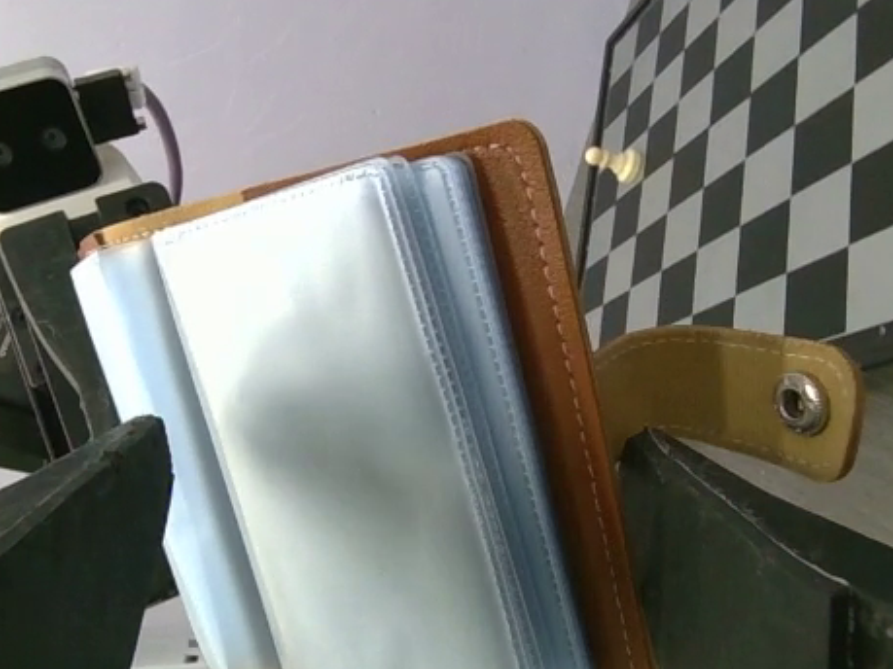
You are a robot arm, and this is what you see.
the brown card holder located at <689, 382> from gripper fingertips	5.2 cm
